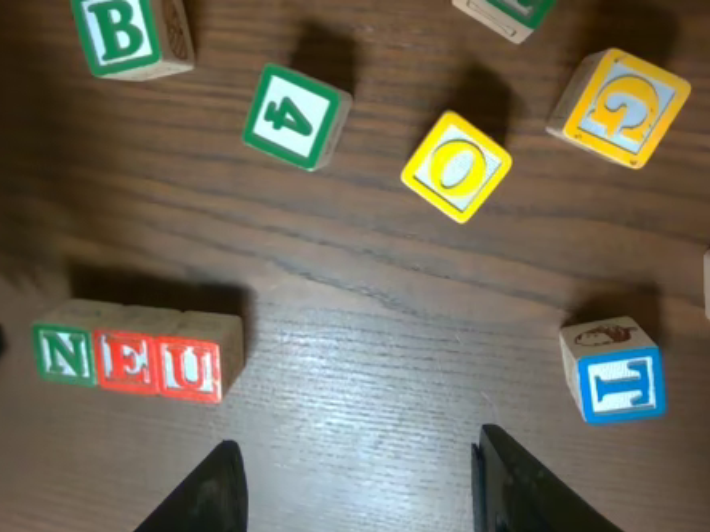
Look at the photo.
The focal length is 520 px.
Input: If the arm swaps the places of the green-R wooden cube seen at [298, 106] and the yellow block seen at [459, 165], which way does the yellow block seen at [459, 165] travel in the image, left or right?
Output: left
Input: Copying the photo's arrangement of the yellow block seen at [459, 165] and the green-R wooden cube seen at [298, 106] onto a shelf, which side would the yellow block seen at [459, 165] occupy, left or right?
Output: right
